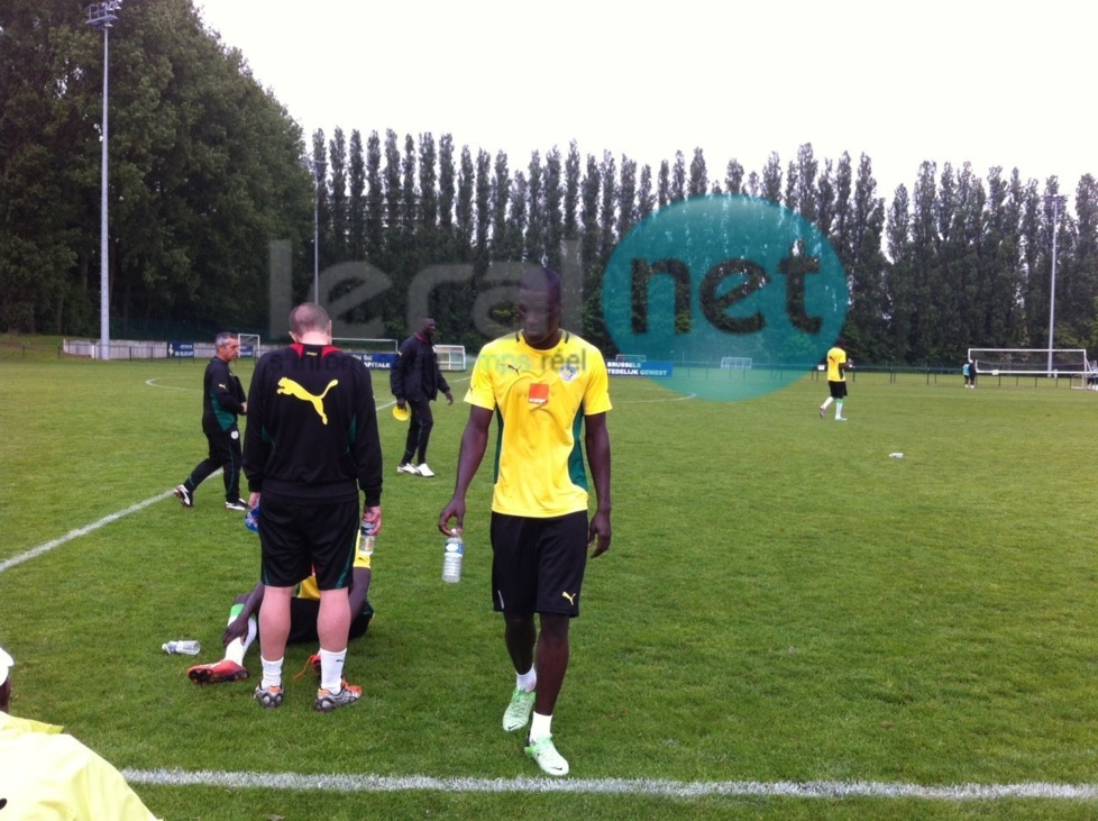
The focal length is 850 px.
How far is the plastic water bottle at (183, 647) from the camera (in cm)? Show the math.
Opposite edges: (161, 646), (200, 648)
Physical size ~ 22.9 cm
Size in the image = sqrt((200 - 161)**2 + (648 - 646)**2) = 39 px
Depth = focal length * physical size / size in the image = 850 * 22.9 / 39 = 499.1 cm
